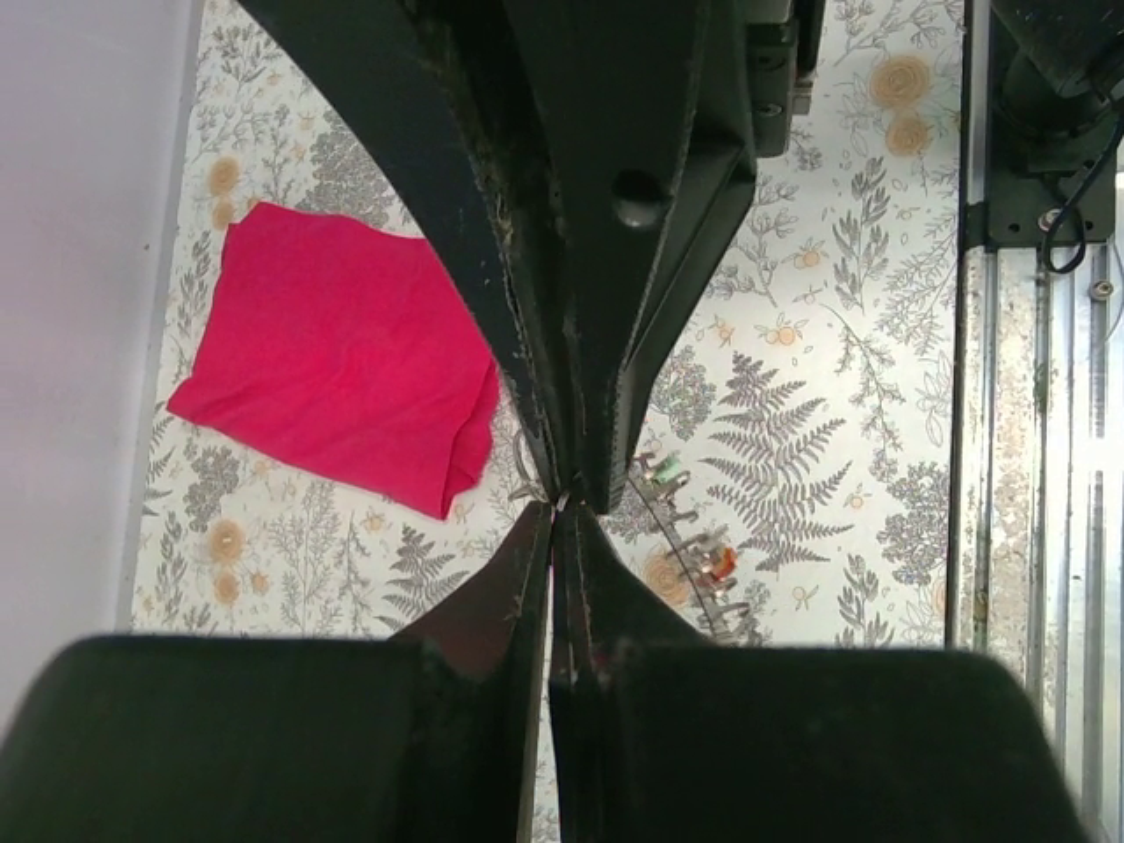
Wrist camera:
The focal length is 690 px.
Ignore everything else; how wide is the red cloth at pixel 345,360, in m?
The estimated width of the red cloth at pixel 345,360 is 0.216m.

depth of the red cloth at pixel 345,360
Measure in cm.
Looking through the camera, the red cloth at pixel 345,360 is about 58.3cm away.

